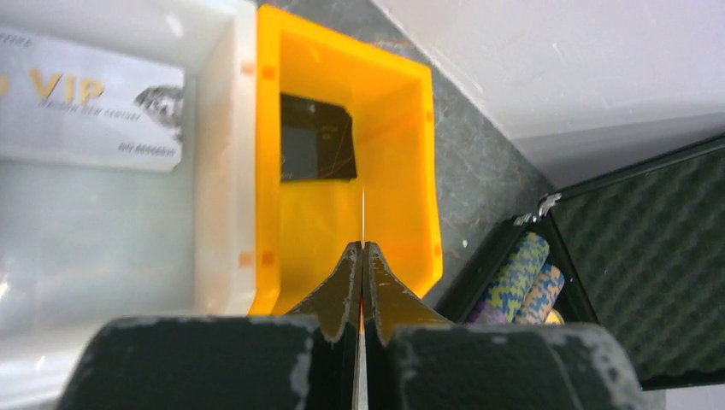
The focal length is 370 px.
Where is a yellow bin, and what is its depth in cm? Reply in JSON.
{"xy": [402, 171], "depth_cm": 25.3}
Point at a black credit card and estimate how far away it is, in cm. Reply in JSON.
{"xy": [317, 137], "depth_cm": 27.2}
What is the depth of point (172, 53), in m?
0.20
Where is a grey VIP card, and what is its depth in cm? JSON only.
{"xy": [85, 102], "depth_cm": 17.5}
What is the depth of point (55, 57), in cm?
16.9
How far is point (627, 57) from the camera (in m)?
0.31
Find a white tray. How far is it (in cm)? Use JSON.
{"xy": [215, 171], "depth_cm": 18.9}
